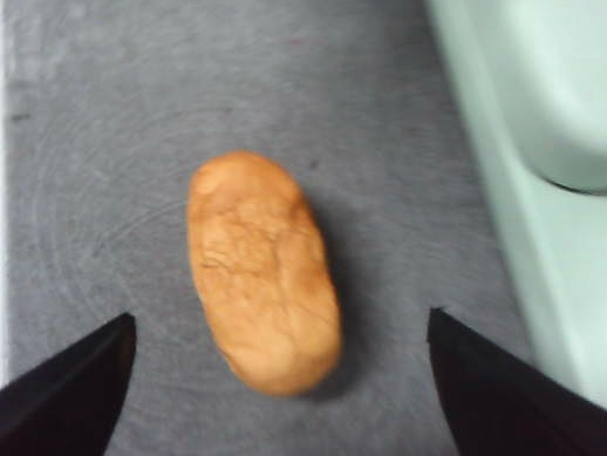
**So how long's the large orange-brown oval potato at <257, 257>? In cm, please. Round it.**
Around 9 cm

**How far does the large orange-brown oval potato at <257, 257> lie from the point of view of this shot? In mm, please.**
Around 187 mm

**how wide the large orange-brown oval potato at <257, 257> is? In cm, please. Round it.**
Around 5 cm

